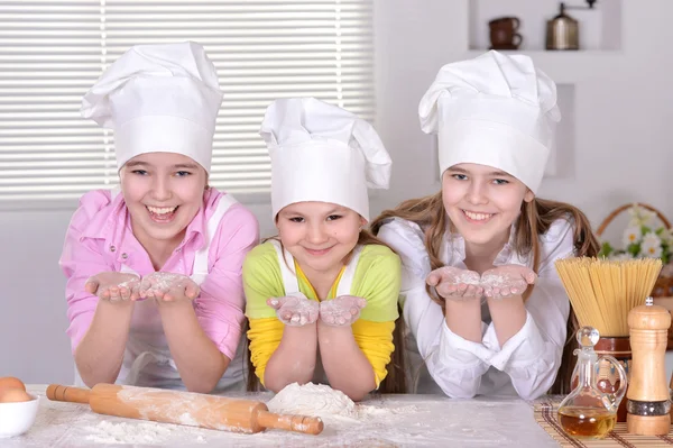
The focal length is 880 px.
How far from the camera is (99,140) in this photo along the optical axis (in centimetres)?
302

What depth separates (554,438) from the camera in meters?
1.21

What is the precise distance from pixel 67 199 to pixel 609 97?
1912mm

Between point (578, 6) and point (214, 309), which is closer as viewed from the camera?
point (214, 309)

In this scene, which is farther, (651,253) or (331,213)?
(651,253)

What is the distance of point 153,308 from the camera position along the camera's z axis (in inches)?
71.1

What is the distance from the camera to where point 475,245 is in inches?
70.4

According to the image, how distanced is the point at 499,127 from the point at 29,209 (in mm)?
1926

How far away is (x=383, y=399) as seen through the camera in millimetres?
1532

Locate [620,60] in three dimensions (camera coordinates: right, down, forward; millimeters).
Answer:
(998, -575, 3096)

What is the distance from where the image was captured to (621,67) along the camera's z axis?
3096mm

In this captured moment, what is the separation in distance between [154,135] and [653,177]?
2073 millimetres

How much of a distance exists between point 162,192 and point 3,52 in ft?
5.21

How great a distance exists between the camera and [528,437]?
1.23 m

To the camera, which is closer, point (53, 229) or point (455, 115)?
point (455, 115)

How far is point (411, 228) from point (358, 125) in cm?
30

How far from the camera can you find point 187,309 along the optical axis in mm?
1574

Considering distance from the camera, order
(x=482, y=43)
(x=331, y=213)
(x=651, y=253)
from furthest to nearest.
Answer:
(x=482, y=43), (x=651, y=253), (x=331, y=213)

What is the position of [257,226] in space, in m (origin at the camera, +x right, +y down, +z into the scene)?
(-0.16, 0.00, 1.84)

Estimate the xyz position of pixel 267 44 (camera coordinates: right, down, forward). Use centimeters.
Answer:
(-24, -62, 303)

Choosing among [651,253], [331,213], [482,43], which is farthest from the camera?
[482,43]

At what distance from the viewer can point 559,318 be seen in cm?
169

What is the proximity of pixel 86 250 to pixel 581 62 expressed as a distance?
76.7 inches
